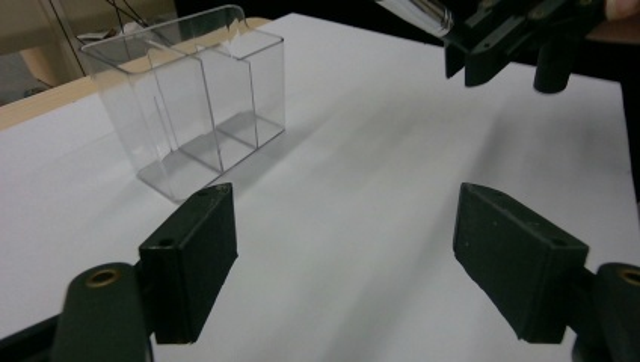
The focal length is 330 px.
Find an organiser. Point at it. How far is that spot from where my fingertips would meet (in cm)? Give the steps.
Where the fingertips would meet: at (348, 202), depth ≈ 11.4 cm
Organiser: at (187, 74), depth ≈ 19.8 cm
Forward = object depth − fingertip depth = 19.8 − 11.4 = 8.4 cm
Right of the fingertips ≈ -9.0 cm
Down from the fingertips ≈ -7.2 cm
Total distance = √(forward² + right² + down²) = √(8.4² + (-9.0)² + (-7.2)²) = 14.3 cm
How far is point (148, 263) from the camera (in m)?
0.064
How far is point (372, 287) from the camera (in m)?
0.201
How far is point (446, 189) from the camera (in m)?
0.268
